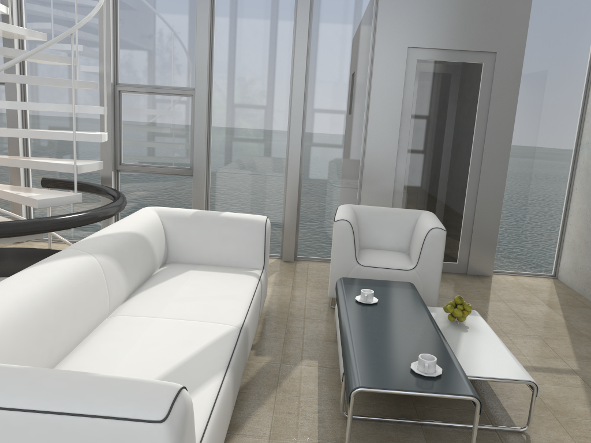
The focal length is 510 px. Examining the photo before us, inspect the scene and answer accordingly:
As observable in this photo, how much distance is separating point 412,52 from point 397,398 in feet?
10.5

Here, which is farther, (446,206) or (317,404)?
(446,206)

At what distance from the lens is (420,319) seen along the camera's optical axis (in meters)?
2.75

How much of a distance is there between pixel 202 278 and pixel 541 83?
3658 millimetres

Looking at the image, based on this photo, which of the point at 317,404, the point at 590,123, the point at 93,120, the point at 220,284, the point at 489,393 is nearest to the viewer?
the point at 317,404

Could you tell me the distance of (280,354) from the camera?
3.10 m

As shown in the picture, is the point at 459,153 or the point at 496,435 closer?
the point at 496,435

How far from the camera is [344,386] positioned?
244 centimetres

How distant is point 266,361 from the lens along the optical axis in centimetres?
301

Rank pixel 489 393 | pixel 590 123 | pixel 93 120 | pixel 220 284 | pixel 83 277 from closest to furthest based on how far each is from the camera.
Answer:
pixel 83 277
pixel 489 393
pixel 220 284
pixel 590 123
pixel 93 120

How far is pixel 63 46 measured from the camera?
4.89 metres

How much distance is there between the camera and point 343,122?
4.92 meters

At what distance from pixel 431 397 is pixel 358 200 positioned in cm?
260

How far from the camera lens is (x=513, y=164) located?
4929mm

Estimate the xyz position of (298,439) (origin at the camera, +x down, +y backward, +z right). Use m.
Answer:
(0.98, -2.29, 0.01)

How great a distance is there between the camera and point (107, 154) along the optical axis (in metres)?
4.96

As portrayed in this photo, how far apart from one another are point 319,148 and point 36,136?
8.08 feet

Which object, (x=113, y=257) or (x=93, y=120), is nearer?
(x=113, y=257)

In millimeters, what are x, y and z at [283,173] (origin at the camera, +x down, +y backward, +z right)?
(-469, -5043, -122)

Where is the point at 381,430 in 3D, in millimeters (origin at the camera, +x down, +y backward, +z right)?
(981, -2406, 403)

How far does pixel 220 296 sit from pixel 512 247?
3374mm

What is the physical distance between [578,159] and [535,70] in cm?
93

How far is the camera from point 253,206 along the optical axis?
16.8 feet
